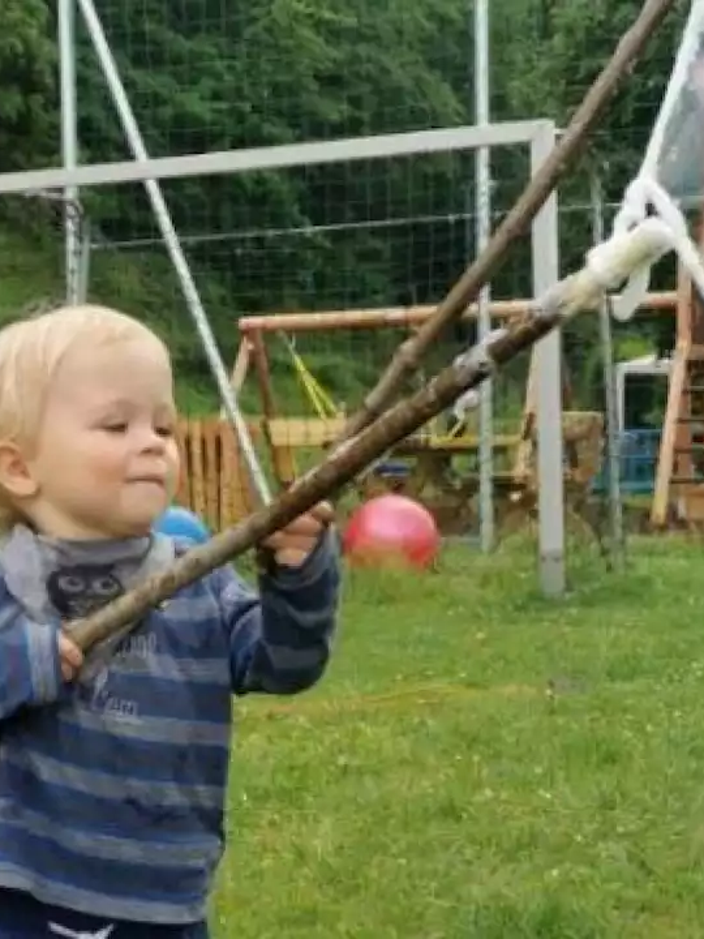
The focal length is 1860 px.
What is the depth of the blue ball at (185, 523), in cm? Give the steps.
Edges: (159, 515), (209, 538)
True size: about 26.8 cm
Apparent size = sqrt((209 - 159)^2 + (538 - 515)^2) = 55 px
Depth = focal length * true size / apparent size = 1860 * 26.8 / 55 = 906.3 cm
